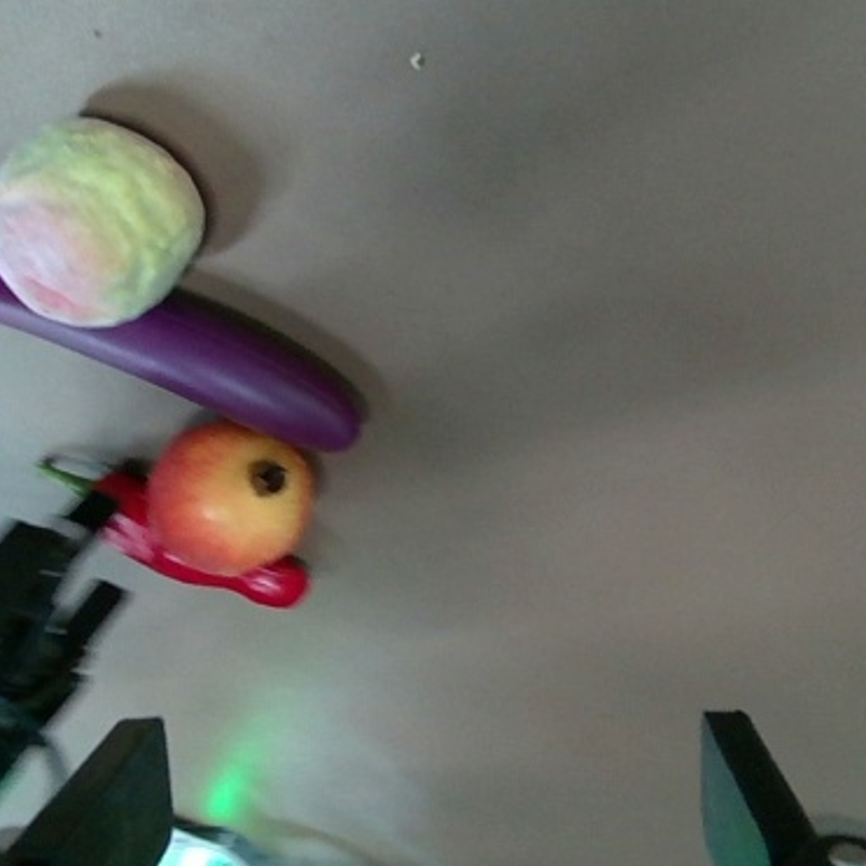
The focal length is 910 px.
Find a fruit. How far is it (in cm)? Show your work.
Position in the image: (94, 215)
Endpoints: (31, 310), (145, 139)
Apparent size = √((145 - 31)² + (310 - 139)²) = 206 px
Real size ≈ 7.9 cm
Distance from the camera = focal length · real size / apparent size = 910 · 7.9 / 206 = 34.9 cm
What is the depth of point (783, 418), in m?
0.368
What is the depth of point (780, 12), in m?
0.263
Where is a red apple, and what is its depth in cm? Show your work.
Position in the image: (227, 489)
Endpoints: (152, 470), (301, 530)
Apparent size = √((301 - 152)² + (530 - 470)²) = 161 px
Real size ≈ 7.6 cm
Distance from the camera = focal length · real size / apparent size = 910 · 7.6 / 161 = 43.0 cm
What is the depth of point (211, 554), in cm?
42.7
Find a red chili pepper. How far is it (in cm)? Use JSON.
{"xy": [274, 584], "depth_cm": 52.3}
